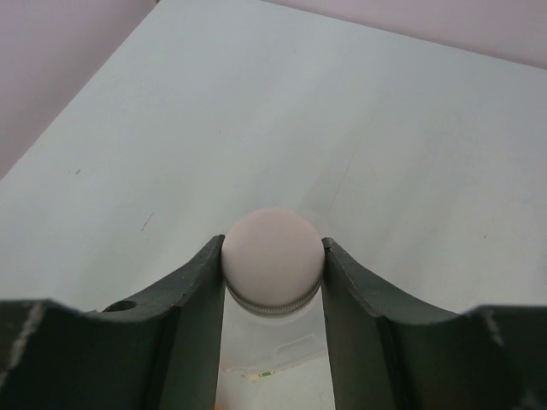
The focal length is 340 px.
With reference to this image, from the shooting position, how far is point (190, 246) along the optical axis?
379mm

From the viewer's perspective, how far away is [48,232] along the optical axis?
41.8 cm

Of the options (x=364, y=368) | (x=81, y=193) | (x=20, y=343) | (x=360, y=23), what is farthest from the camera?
(x=360, y=23)

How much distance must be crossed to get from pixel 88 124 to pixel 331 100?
13.71 inches

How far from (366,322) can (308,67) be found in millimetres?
443

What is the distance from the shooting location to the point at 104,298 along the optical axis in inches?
14.59

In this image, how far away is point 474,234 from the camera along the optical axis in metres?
0.334

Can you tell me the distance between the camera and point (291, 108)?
435 millimetres

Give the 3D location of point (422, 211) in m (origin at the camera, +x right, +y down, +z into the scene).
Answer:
(0.154, 0.004, 0.352)

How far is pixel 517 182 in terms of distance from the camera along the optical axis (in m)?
0.348

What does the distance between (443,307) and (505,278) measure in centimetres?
6.5

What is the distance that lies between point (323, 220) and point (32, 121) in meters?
0.493

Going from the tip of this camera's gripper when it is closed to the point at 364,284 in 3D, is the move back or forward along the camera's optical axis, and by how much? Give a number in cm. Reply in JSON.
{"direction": "back", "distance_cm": 5.7}

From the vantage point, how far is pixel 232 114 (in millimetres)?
446

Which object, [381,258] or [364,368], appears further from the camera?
[381,258]

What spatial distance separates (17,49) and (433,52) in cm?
57.7

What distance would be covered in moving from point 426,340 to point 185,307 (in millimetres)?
54

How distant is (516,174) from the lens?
1.155 ft

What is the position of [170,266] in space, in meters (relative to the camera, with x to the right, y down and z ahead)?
(-0.119, 0.066, 0.373)

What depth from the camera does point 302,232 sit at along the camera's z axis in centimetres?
13.7

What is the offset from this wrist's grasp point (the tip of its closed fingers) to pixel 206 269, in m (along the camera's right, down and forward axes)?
(-0.021, 0.003, -0.045)

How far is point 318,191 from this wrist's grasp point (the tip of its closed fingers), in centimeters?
23.9

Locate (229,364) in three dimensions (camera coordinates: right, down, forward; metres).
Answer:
(-0.046, 0.152, 0.323)

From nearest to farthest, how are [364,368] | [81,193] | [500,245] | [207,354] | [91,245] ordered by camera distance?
[364,368] → [207,354] → [500,245] → [91,245] → [81,193]

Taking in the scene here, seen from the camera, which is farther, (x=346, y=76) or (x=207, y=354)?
(x=346, y=76)

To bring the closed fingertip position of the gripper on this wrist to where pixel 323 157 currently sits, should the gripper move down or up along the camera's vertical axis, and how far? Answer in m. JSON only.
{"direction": "up", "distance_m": 0.076}

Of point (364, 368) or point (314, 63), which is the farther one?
point (314, 63)
